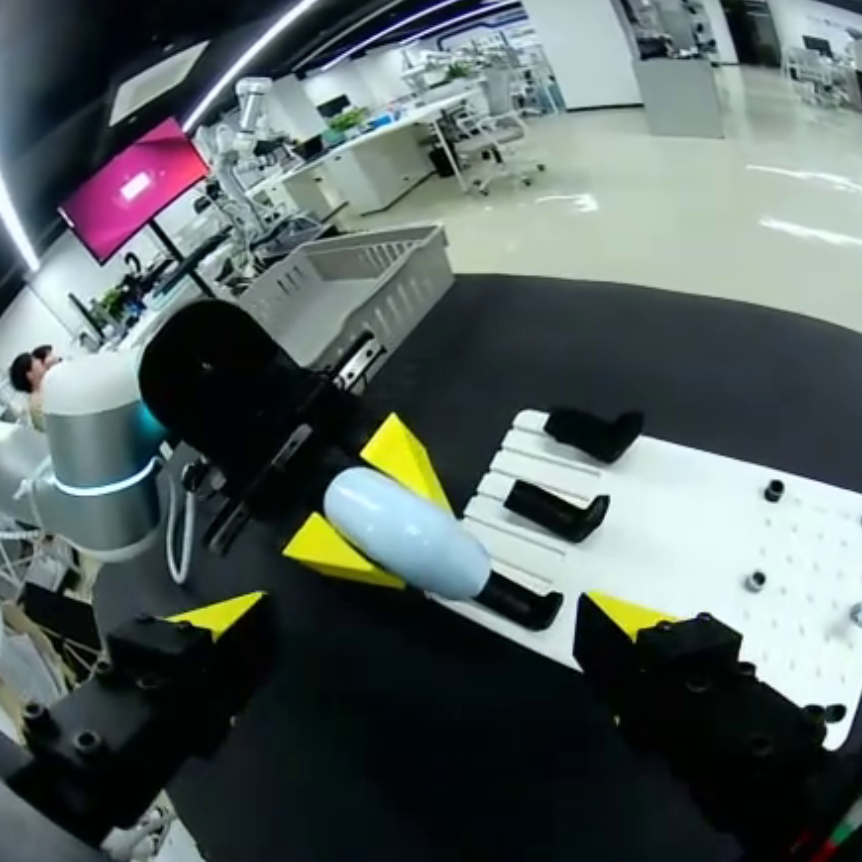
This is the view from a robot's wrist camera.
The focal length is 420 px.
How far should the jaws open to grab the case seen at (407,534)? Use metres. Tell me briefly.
The case seen at (407,534) is roughly 0.024 metres across.
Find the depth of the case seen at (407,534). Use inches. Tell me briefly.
The camera sees the case seen at (407,534) at a depth of 4.5 inches.
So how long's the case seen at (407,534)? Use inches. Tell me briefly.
The estimate for the length of the case seen at (407,534) is 2.2 inches.
